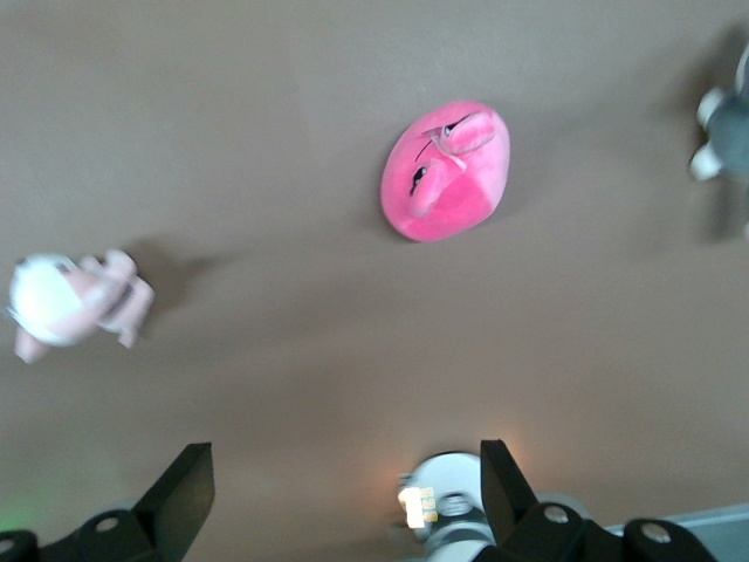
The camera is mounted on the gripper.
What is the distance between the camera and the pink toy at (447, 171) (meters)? 0.503 meters
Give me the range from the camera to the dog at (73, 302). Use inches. 22.6 inches
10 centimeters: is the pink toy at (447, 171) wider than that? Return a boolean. true
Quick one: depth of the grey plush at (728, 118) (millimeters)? 570 millimeters
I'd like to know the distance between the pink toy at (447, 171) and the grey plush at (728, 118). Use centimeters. 38.4 centimeters
